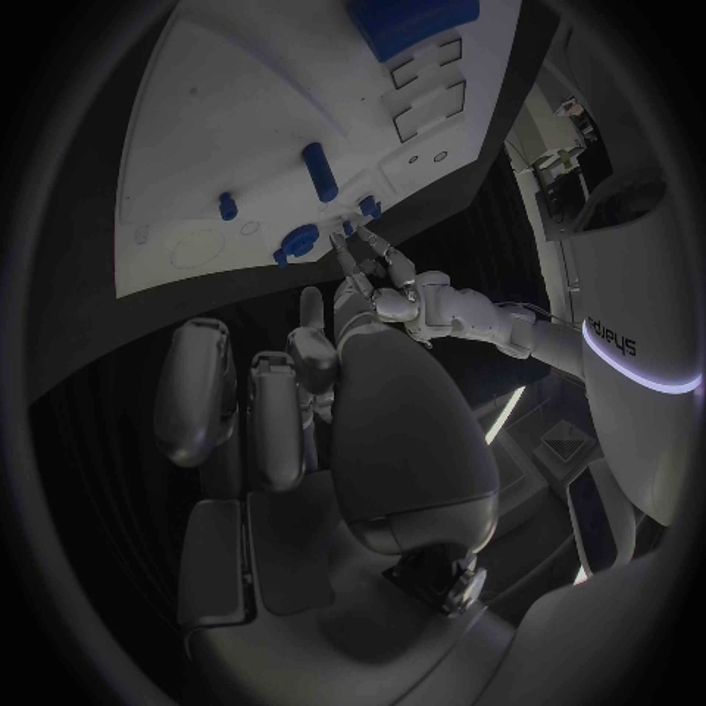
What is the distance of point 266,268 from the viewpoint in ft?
1.085

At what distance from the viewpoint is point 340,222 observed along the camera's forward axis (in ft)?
0.980

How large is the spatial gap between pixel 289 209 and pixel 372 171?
0.108 m

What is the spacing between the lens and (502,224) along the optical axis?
1.049 metres

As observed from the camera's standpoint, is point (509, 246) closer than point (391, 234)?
No

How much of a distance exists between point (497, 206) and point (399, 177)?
1.439 m

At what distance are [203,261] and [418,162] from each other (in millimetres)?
284

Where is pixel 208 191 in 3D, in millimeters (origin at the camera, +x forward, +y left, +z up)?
(99, 98, 89)

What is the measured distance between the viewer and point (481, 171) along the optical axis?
0.998ft

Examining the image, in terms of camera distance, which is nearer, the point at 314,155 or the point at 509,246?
the point at 314,155

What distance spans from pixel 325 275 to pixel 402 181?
403mm

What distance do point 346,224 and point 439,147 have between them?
0.159m

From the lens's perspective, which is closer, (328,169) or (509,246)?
(328,169)

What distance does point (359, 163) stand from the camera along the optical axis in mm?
180

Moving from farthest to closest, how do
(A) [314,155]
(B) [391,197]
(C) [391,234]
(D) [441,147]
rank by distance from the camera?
(C) [391,234], (B) [391,197], (D) [441,147], (A) [314,155]

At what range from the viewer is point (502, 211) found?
102.5 cm

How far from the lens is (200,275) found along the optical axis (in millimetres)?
214

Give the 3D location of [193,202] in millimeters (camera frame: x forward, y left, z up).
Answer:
(97, 109, 84)

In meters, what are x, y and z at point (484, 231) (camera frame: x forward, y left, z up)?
(1.137, -0.995, 0.698)

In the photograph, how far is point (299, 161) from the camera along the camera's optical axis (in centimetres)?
12.4

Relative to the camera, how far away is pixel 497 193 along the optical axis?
3.299ft

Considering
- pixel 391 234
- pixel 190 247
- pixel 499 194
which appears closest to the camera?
pixel 190 247

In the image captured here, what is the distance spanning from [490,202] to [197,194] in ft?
5.512
